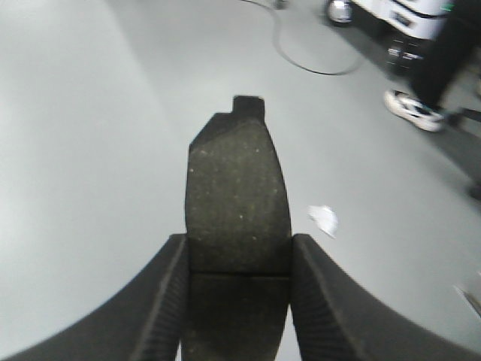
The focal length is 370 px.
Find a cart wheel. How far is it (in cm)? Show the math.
Location: (338, 10)
Opposite edges: (325, 13), (351, 13)
Apparent size = 351 - 325 = 26 px
True size: about 15.9 cm
Distance = focal length * true size / apparent size = 370 * 15.9 / 26 = 226.3 cm
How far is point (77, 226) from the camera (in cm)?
130.3
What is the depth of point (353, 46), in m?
2.075
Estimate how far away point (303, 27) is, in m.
2.213
